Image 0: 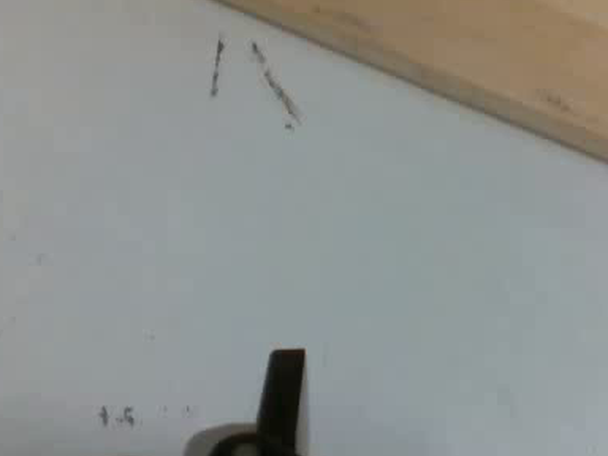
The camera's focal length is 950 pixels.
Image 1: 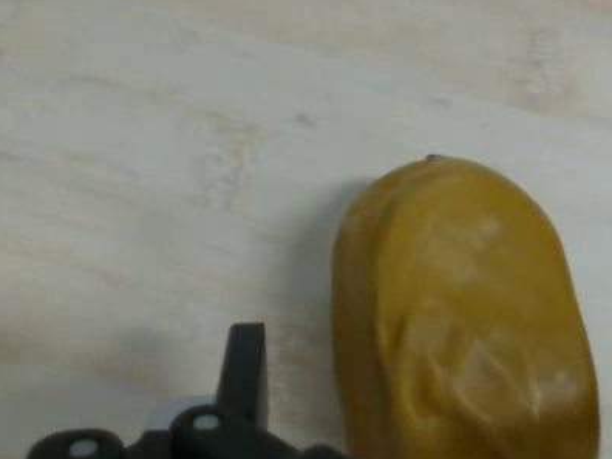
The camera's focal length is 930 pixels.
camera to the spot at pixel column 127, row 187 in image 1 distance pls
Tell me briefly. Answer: Roughly 22.8 centimeters.
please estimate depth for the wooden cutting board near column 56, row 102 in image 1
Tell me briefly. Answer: That's 23.0 centimeters.
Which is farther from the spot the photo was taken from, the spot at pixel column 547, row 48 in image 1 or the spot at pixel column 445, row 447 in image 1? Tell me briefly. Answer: The spot at pixel column 547, row 48 in image 1 is farther.
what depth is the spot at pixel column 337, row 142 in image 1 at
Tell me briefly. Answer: Around 23.5 centimeters.
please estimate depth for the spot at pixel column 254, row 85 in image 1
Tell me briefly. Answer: Close to 23.6 centimeters.
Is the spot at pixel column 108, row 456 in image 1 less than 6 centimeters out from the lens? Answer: no
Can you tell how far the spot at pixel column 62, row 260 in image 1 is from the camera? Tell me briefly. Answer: It's about 22.3 centimeters away.
